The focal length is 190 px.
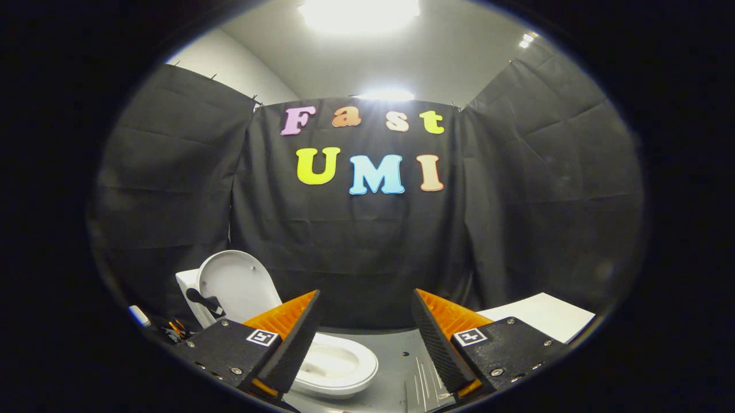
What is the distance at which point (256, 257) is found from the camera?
1.080 m

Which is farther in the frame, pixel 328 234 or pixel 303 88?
pixel 303 88

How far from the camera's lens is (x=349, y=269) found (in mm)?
1099

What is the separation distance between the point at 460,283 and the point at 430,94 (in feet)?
10.940

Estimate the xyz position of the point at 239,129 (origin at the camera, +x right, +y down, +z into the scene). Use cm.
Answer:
(-114.4, -83.6, 115.0)

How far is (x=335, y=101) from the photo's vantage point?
1.359m

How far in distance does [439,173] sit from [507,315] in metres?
1.055

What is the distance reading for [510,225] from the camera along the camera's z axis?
72.9 centimetres

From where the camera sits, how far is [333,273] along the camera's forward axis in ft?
3.610

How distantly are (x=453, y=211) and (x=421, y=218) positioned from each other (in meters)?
0.219

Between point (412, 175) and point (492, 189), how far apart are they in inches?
20.88

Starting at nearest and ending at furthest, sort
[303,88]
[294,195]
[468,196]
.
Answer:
[468,196] → [294,195] → [303,88]

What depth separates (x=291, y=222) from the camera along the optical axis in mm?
1155

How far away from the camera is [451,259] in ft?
3.513

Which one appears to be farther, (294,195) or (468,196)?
(294,195)

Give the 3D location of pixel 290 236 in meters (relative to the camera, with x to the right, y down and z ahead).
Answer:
(-0.538, 0.169, 1.146)

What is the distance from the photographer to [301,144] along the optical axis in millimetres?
1270
